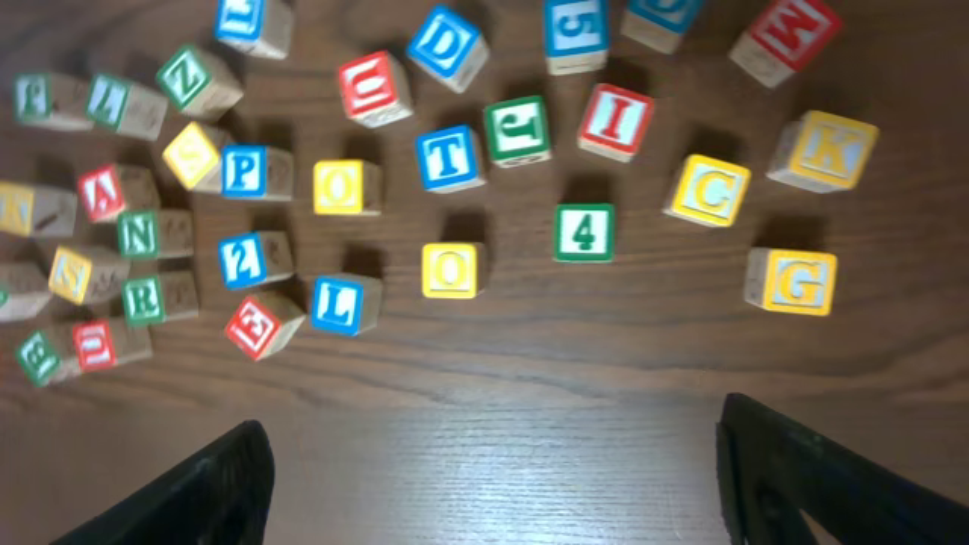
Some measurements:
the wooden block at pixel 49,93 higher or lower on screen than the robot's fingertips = higher
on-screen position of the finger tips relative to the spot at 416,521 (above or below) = above
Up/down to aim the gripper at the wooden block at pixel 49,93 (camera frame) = up
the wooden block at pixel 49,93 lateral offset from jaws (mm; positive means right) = -283
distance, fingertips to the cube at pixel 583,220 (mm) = 180
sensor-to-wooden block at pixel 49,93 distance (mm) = 318
